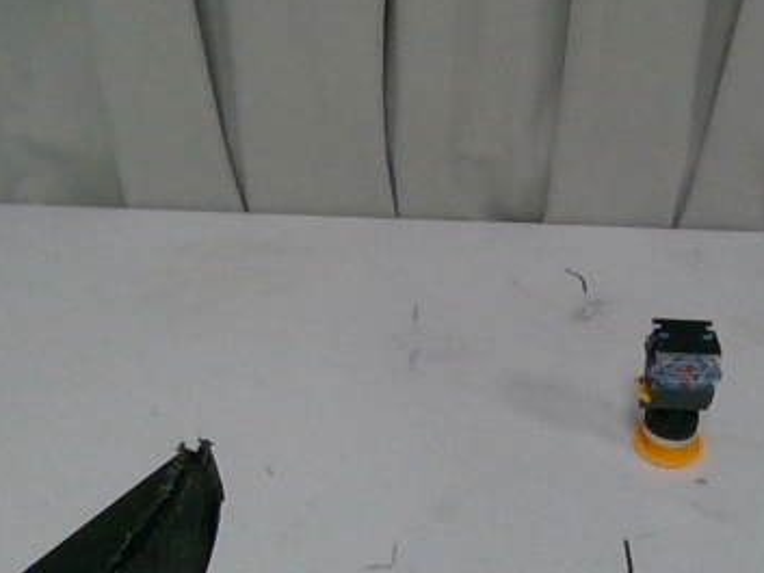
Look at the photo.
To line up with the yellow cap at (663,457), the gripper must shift right.
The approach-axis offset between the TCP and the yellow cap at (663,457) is 0.281 m.
